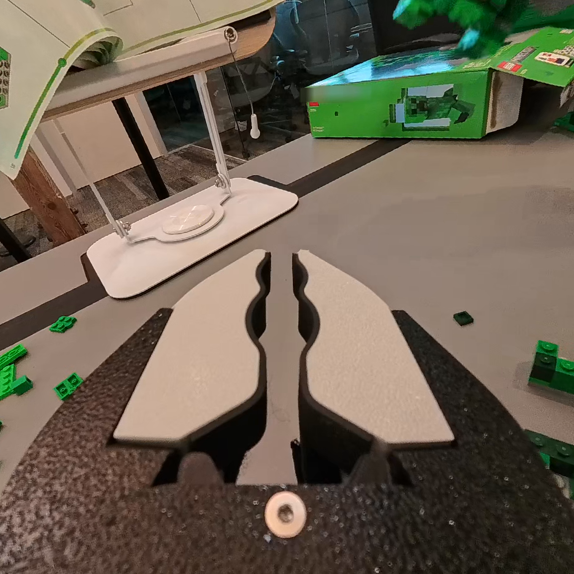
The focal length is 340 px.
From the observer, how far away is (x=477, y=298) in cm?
22.0

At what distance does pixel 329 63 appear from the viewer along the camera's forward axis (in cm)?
314.2

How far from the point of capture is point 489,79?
14.45 inches

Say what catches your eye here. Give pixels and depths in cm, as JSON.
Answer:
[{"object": "white stand", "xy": [192, 228], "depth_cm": 37.1}, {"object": "green lego box", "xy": [424, 101], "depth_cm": 41.8}]

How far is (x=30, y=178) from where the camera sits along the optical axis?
191.9 cm

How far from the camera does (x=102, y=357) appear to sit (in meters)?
0.254

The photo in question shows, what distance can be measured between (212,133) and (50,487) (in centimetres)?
39.7

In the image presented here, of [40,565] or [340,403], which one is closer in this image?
[40,565]

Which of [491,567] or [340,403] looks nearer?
[491,567]

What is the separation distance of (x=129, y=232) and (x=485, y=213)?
37.7cm

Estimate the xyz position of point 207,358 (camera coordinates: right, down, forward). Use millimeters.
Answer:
(-19, 17, 80)

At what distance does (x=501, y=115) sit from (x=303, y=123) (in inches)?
122.65

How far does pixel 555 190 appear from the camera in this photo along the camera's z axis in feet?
0.963

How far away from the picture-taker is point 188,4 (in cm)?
29.0

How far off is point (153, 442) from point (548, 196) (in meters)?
0.349

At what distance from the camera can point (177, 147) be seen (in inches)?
142.06

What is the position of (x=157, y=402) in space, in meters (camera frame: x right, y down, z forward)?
(-0.027, 0.024, 0.070)
